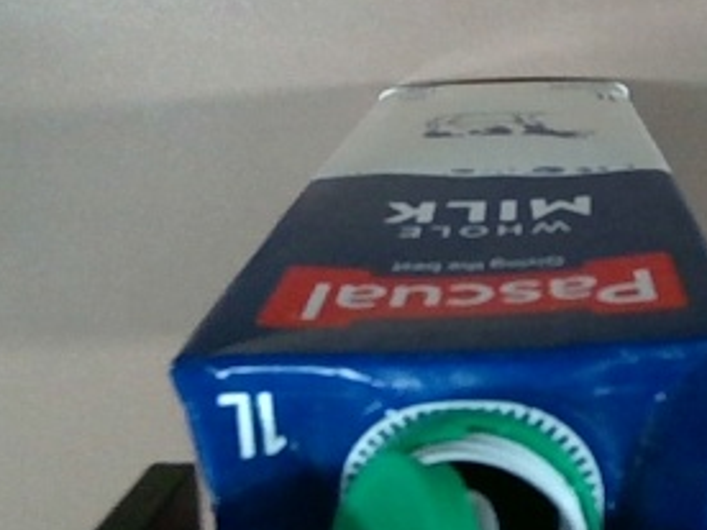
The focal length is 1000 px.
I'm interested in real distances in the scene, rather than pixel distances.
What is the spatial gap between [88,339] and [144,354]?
0.72 inches

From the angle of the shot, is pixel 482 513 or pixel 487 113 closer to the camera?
pixel 482 513

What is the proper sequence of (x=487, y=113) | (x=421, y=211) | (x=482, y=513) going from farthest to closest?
(x=487, y=113) > (x=421, y=211) > (x=482, y=513)

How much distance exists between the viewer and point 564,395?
117mm

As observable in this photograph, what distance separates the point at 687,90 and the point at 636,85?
0.051 ft

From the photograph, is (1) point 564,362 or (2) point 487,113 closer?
(1) point 564,362

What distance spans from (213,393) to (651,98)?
0.20 metres

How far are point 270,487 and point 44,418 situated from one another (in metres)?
0.24

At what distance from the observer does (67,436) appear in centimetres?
35.3

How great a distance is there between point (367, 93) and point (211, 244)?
6.9cm

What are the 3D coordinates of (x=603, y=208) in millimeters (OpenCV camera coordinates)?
(42, -9, 165)

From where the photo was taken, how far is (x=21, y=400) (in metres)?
0.35

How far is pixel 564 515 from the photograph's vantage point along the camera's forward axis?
11.7 cm

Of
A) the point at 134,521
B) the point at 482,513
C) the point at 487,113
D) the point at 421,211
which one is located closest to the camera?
the point at 482,513

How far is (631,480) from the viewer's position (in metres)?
0.12

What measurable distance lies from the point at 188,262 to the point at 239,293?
0.18 m

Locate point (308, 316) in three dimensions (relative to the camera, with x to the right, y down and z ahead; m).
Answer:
(-0.005, 0.006, 0.134)

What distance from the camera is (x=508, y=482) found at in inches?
4.71

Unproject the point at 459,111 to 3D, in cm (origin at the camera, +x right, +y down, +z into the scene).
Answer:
(2.7, -4.0, 25.3)

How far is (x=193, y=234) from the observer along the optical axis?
1.055 ft

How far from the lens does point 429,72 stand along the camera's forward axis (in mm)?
293

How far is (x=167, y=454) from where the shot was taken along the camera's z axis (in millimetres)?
351
